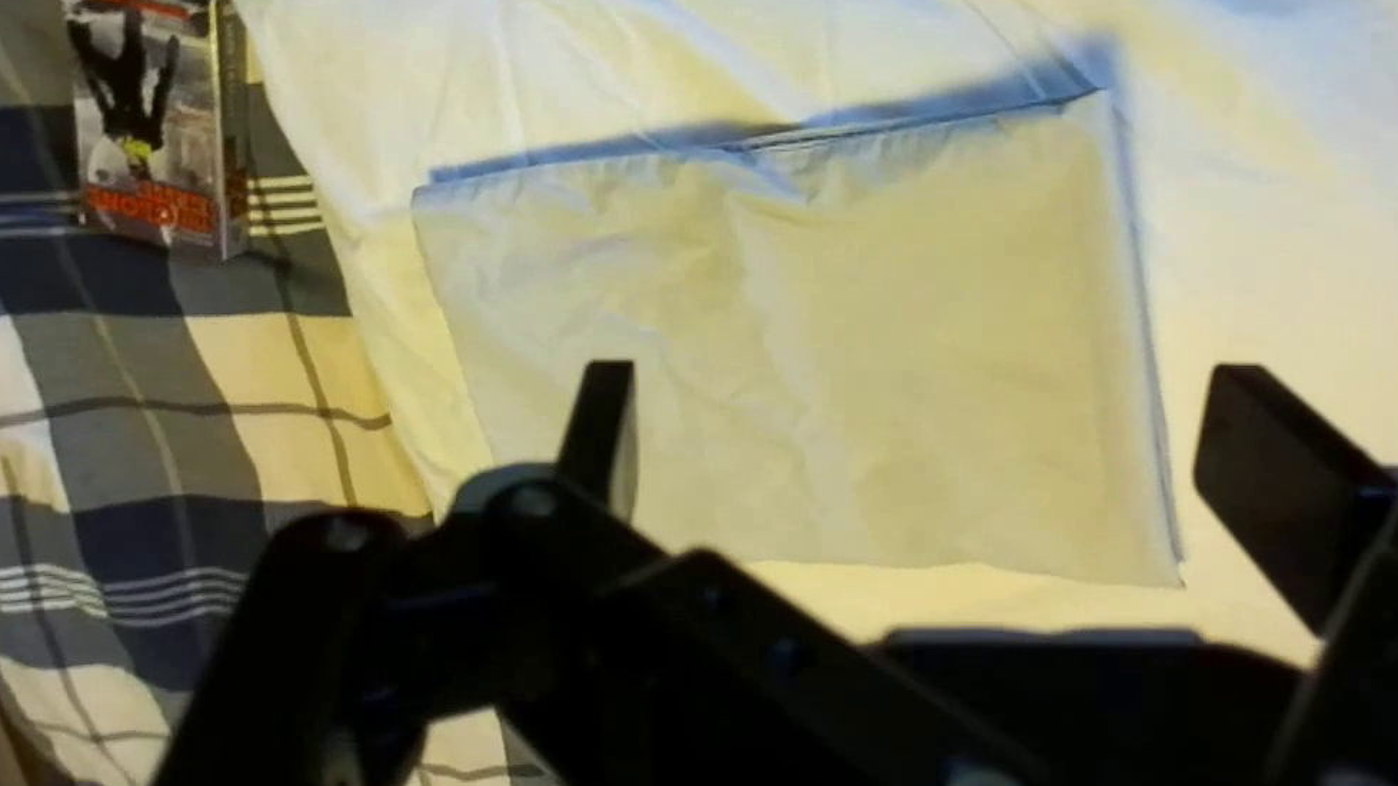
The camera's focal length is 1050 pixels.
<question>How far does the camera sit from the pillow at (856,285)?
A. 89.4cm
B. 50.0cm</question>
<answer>B. 50.0cm</answer>
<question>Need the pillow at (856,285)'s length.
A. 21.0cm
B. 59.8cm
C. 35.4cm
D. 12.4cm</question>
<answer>C. 35.4cm</answer>
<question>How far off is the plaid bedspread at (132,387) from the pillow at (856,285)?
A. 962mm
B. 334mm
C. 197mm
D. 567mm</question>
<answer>D. 567mm</answer>
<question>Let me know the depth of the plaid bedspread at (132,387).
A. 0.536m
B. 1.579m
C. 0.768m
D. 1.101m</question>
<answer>C. 0.768m</answer>
